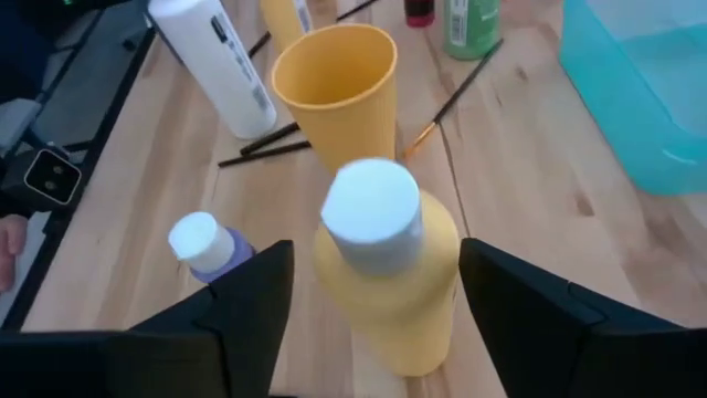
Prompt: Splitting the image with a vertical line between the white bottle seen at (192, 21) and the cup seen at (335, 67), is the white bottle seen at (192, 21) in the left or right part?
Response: Left

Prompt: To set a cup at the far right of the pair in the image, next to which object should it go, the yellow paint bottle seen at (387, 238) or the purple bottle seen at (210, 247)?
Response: The yellow paint bottle

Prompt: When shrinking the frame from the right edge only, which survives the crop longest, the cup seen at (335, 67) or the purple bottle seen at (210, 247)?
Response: The purple bottle

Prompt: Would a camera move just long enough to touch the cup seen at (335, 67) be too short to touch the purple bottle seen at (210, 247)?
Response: No

